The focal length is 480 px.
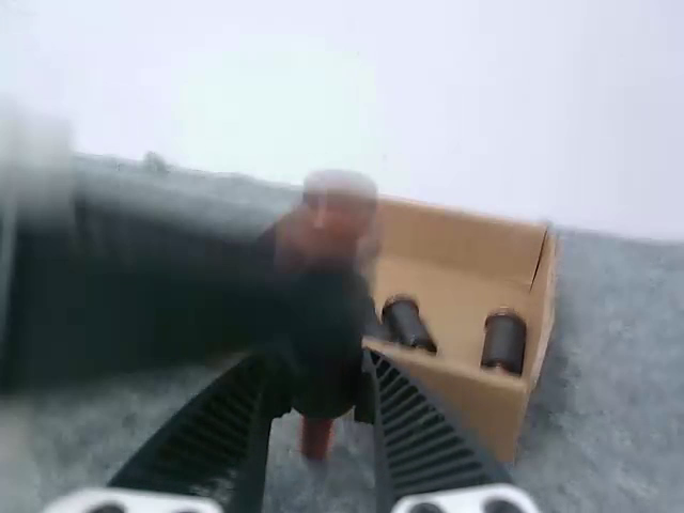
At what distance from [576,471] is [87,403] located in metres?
0.210

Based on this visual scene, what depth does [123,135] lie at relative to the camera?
1.749 feet

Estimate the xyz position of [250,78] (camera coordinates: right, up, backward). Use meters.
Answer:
(-0.094, 0.166, -0.448)

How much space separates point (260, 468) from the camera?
0.099 m

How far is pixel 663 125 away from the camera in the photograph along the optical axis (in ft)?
1.138

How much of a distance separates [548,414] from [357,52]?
31.7 centimetres

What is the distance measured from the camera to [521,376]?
0.696 ft

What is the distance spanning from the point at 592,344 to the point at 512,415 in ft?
0.357

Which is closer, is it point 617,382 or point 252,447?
point 252,447

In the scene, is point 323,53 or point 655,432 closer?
point 655,432

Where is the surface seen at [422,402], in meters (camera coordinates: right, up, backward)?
(0.015, -0.031, -0.102)

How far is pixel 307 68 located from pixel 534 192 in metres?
0.223

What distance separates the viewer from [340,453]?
0.191 metres

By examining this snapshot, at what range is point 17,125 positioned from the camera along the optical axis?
1.932 ft

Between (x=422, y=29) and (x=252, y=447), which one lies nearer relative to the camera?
(x=252, y=447)

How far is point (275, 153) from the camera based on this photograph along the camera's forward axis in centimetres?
47.3

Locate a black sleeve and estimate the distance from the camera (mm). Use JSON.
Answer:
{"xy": [321, 321], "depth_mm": 115}

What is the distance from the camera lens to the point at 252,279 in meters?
0.103
